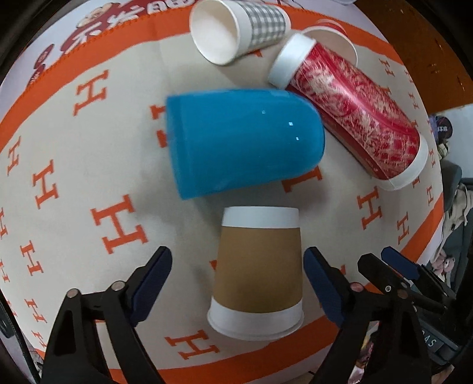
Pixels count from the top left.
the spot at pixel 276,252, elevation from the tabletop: 2.5 inches
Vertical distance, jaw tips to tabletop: 1.5 inches
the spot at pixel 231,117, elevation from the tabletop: 2.6 inches
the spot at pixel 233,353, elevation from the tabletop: 0.0 inches
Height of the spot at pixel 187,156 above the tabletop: 2.5 inches
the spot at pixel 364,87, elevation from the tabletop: 3.0 inches
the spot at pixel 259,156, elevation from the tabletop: 2.2 inches
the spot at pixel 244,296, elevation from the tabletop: 2.6 inches
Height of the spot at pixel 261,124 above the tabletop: 2.5 inches
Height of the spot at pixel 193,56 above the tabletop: 0.0 inches
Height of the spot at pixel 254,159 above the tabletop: 2.1 inches
